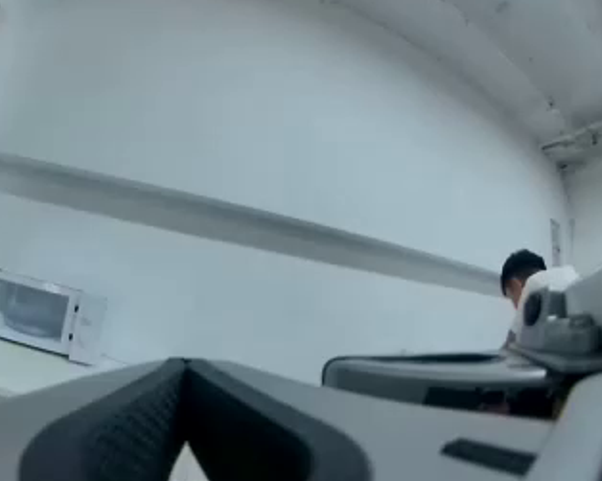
Seen from the camera, the point at (271, 69) lies at a depth of 1.39 m.
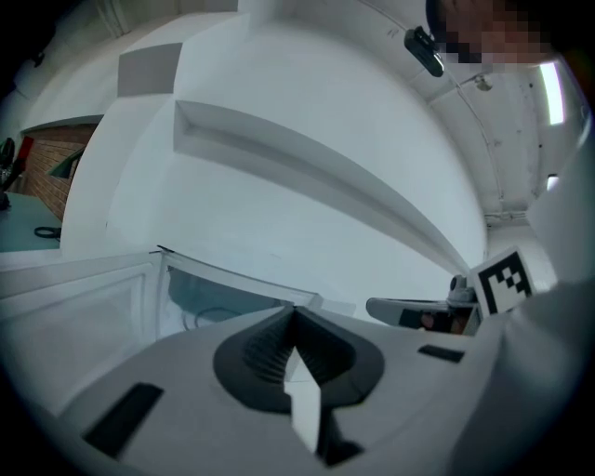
Seen from the camera, the point at (405, 129) lies at a depth of 0.59 m.
